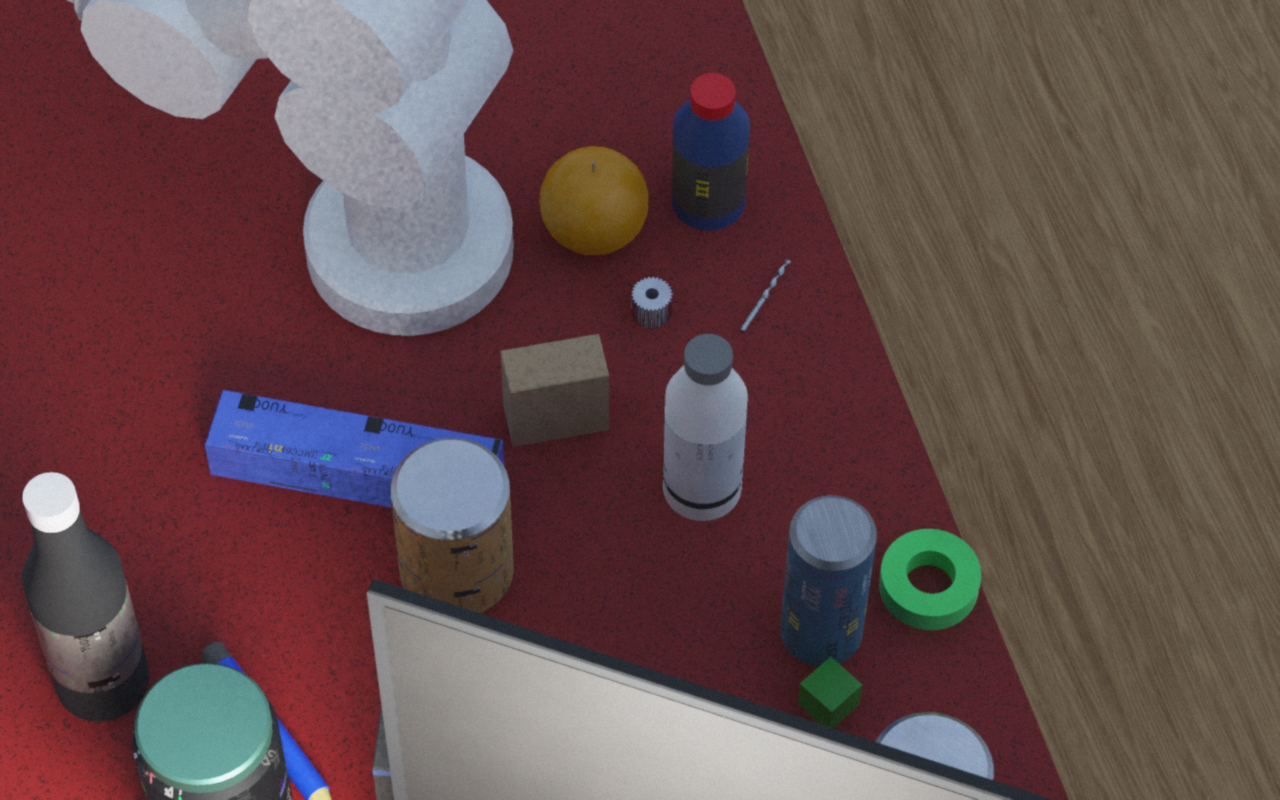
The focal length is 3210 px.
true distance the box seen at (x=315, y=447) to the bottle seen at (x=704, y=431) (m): 0.26
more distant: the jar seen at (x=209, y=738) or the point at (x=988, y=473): point at (x=988, y=473)
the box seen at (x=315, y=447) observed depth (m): 2.10
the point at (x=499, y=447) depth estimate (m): 2.10
